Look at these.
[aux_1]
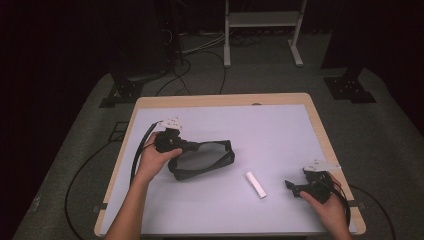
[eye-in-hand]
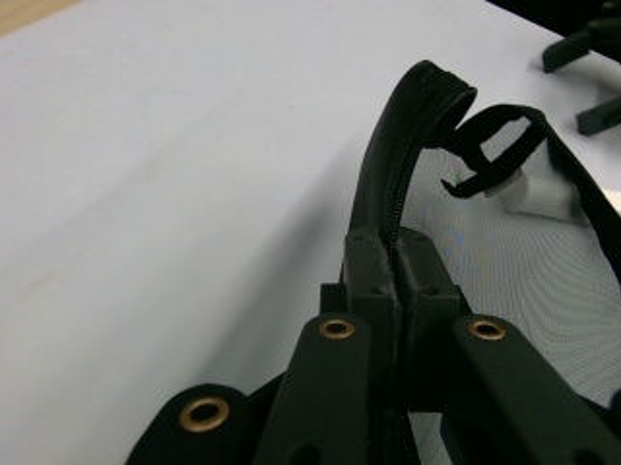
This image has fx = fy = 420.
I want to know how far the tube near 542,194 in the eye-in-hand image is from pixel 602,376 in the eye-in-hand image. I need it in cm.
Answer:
11.0 centimetres
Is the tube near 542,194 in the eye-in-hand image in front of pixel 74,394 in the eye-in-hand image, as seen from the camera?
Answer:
no
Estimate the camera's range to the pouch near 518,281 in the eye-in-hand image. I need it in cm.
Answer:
22.2 centimetres
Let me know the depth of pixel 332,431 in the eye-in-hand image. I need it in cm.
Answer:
5.0 centimetres
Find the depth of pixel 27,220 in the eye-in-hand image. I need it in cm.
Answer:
21.5 centimetres
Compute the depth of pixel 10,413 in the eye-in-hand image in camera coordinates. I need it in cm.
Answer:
16.9 centimetres
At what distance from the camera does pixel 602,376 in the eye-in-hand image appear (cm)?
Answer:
19.0 centimetres
